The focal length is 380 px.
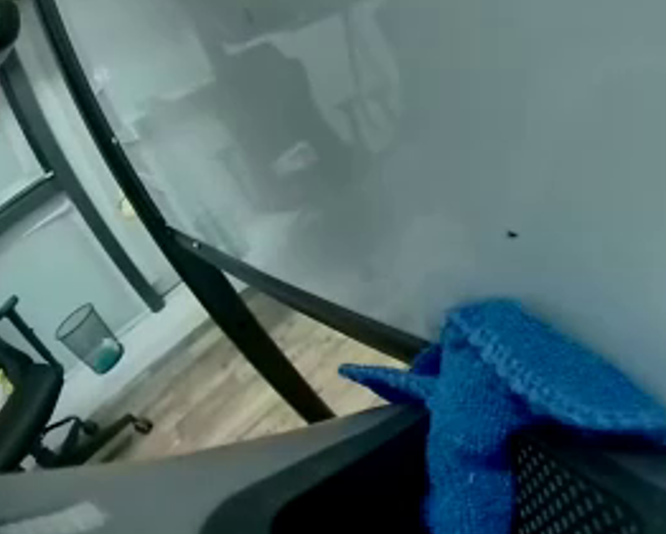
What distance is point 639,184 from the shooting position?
0.047 metres

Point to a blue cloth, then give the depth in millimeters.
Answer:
(524,375), 86 millimeters

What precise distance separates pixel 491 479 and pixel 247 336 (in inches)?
15.38

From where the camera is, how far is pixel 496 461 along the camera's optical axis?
0.288ft

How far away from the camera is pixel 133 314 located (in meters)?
2.041

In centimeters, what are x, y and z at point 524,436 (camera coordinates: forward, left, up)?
(8.4, -4.4, -4.4)

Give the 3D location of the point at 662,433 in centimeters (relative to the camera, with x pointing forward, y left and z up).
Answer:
(6.3, -7.0, -4.1)

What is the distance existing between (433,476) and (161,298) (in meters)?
2.203

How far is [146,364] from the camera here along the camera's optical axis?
180.2 centimetres

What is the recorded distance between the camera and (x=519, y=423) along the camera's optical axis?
0.289 ft

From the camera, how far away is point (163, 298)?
210.5 cm

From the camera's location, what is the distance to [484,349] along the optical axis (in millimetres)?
94

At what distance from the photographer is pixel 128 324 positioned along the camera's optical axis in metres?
2.040

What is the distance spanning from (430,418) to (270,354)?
395mm
